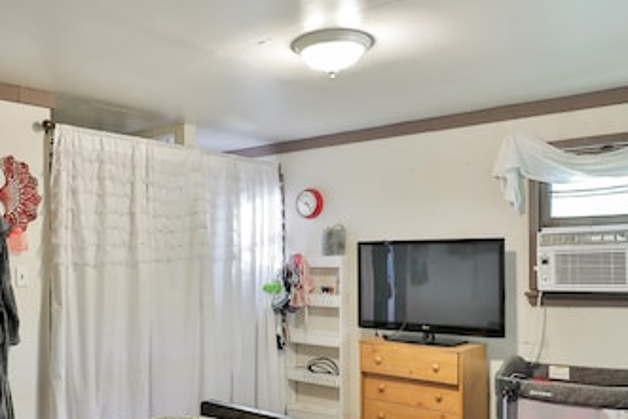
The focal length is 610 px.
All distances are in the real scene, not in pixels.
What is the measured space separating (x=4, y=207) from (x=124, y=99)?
3.30 feet

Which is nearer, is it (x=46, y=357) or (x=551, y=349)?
(x=46, y=357)

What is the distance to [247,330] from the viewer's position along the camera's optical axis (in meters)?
4.62

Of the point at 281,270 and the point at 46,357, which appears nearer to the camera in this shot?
the point at 46,357

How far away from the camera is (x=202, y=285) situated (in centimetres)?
421

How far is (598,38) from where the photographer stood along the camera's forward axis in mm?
3003

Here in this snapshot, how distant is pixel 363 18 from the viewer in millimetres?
2575

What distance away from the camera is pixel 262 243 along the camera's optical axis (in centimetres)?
487

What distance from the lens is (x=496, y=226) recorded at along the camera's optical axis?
4234mm

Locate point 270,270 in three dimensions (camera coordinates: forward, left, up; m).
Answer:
(4.93, 0.37, -0.50)

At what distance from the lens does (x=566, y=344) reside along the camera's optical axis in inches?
156

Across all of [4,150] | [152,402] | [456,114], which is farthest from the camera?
[456,114]

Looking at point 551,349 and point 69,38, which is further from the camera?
point 551,349

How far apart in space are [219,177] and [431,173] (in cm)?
151

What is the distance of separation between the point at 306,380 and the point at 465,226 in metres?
1.75

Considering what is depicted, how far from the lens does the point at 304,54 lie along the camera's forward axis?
2774 mm

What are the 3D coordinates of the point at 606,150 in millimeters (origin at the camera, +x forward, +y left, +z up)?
(3938, -1678, 334)

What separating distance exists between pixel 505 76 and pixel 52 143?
2535 millimetres

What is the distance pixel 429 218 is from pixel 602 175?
110 centimetres

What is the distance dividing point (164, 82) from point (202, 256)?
138 cm

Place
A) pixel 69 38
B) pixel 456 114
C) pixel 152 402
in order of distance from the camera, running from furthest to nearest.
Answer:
pixel 456 114, pixel 152 402, pixel 69 38

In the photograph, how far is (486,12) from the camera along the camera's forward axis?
2.59m

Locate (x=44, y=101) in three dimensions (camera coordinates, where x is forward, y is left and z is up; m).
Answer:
(3.33, 1.55, 0.63)
